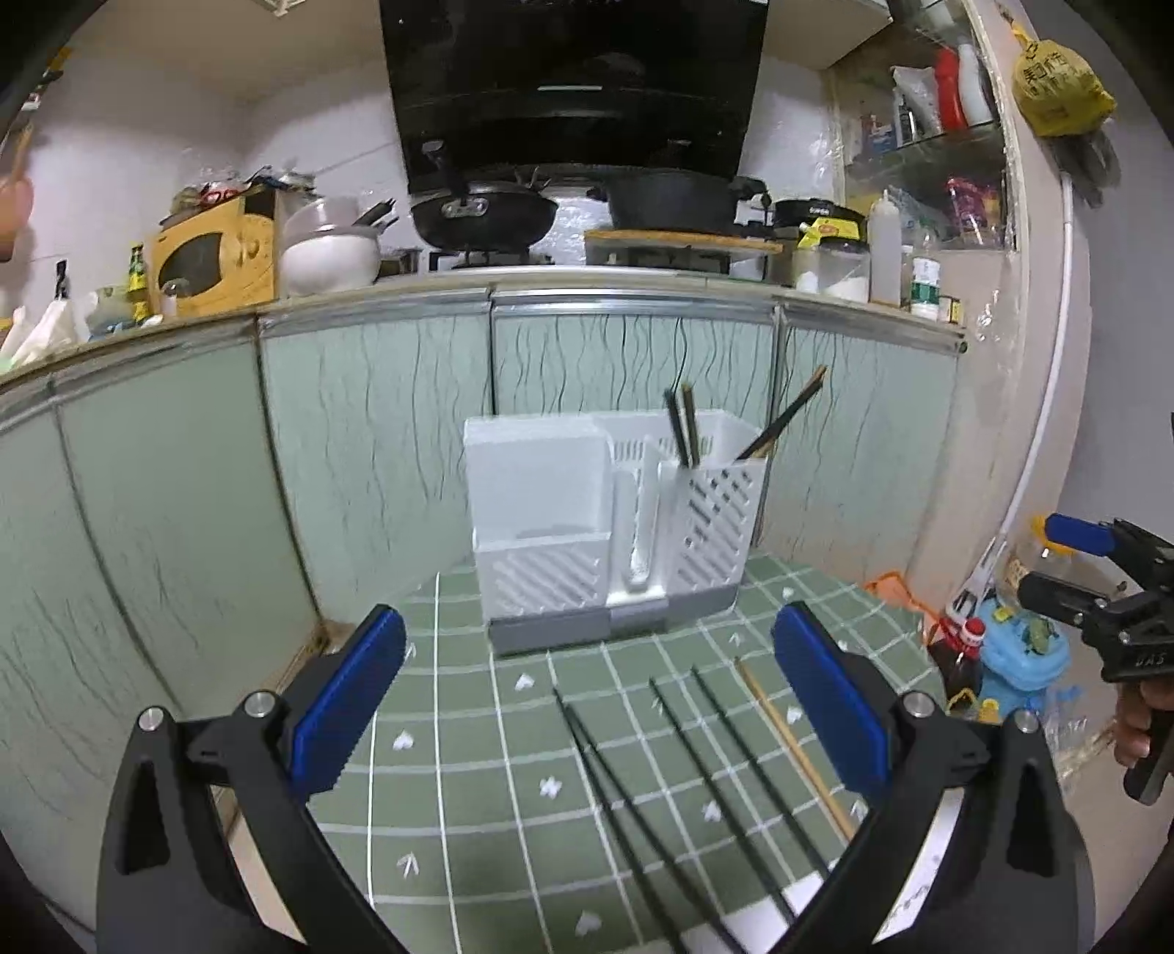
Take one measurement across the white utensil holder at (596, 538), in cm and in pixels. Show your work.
True size: about 19.0 cm
Opposite edges: (612, 412), (625, 631)
Apparent size = sqrt((625 - 612)^2 + (631 - 412)^2) = 219 px
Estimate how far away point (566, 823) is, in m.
0.223
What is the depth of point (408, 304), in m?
0.624
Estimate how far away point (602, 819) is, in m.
0.226
